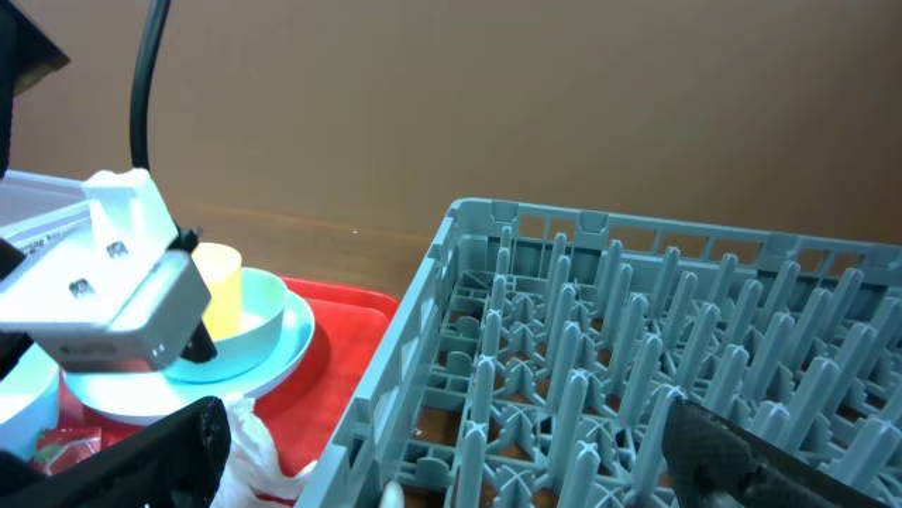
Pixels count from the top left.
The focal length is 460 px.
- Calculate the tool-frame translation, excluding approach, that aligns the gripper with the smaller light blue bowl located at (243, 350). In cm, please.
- Shift 15.2 cm left and 13.5 cm down.
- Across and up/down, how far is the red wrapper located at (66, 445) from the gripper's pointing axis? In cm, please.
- It's 23.9 cm left and 15.6 cm down.
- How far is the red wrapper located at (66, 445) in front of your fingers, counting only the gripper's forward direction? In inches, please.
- About 5.3 in, forward only.
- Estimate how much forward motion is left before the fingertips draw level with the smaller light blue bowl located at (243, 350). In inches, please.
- It's 8.0 in.
